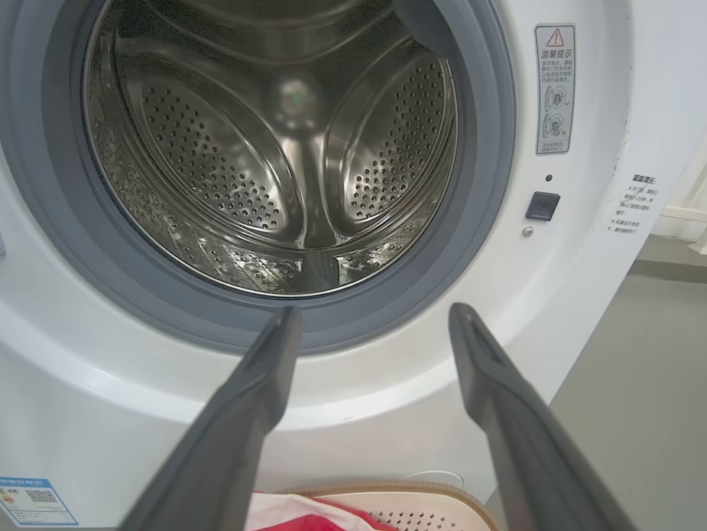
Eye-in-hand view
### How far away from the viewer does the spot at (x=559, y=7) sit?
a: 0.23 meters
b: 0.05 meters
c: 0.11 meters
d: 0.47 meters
a: 0.23 meters

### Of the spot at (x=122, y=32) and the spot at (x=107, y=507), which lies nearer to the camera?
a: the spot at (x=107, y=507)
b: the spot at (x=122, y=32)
a: the spot at (x=107, y=507)

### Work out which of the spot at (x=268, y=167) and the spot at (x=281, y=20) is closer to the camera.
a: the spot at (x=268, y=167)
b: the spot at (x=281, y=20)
b: the spot at (x=281, y=20)

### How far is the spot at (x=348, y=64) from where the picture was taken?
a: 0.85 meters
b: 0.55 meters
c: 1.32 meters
b: 0.55 meters

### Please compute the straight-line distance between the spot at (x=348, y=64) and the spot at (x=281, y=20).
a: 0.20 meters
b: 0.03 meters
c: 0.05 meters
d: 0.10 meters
d: 0.10 meters

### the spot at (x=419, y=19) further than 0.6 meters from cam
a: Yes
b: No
b: No

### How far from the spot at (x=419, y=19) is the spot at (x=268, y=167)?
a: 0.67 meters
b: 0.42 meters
b: 0.42 meters

